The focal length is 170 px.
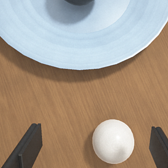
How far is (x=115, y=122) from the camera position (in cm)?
17.1

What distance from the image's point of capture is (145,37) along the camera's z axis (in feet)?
0.63

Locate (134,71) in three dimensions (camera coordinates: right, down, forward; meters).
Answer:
(0.062, -0.016, 0.209)

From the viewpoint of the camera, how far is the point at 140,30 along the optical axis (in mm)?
199

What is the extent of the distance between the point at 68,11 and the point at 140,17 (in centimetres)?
9.0

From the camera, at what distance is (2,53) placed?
211mm

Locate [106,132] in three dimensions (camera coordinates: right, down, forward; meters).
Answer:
(0.022, 0.046, 0.164)

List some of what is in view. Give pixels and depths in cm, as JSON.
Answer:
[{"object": "ball", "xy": [113, 141], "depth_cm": 15.8}]

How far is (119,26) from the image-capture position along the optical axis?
209 millimetres

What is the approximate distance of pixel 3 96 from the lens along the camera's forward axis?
0.20m

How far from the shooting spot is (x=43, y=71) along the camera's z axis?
0.686 feet

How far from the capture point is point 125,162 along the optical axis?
0.20 metres
